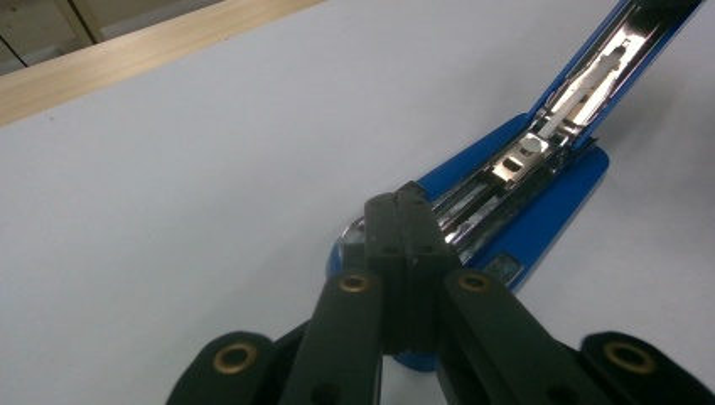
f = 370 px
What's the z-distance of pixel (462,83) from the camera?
21.6 cm
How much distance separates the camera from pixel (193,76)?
21.7 cm
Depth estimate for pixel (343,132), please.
18.8 cm
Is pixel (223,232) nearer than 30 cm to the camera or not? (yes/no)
Yes
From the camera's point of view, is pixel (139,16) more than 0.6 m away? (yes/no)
Yes
